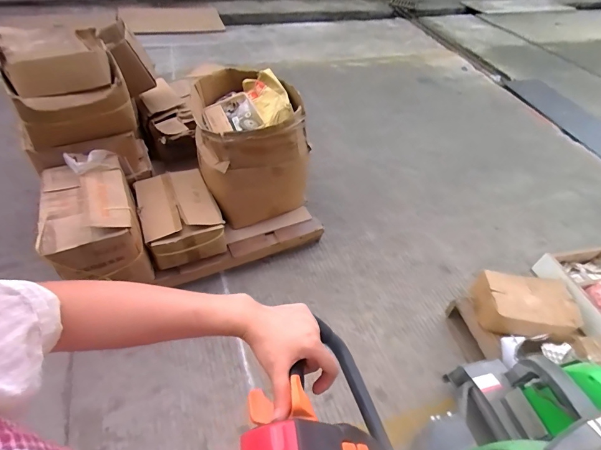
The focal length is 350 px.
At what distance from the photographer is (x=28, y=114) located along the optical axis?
4.349 ft

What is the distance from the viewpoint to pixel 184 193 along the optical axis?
1.56m

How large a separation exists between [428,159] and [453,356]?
4.200ft

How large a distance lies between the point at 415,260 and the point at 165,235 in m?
1.16

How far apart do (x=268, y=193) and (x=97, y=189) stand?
67.6 cm

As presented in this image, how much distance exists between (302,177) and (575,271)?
125.4 centimetres

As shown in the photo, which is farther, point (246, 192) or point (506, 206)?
point (506, 206)

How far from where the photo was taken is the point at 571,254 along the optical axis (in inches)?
61.98

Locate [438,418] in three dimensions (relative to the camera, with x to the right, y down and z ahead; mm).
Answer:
(437, 617, 1120)

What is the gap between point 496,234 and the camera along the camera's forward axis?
6.359ft

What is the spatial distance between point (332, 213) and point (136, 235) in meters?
1.09

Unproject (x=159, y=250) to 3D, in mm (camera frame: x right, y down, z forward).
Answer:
(-568, 103, 1397)

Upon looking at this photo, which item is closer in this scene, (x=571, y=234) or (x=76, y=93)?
(x=76, y=93)

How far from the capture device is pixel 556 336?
4.250 ft

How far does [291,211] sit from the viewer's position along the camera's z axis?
1739mm

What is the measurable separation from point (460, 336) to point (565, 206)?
1.31 m

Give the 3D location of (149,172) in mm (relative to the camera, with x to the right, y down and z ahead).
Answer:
(-697, -241, 1610)

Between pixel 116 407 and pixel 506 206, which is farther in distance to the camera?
pixel 506 206

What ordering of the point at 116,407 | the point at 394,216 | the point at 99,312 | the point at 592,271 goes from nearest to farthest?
the point at 99,312
the point at 116,407
the point at 592,271
the point at 394,216

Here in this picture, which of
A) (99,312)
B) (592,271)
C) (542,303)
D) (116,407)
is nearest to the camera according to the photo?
(99,312)

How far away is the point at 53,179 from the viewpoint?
4.597 feet

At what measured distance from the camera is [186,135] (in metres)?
1.82

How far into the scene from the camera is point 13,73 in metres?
1.31
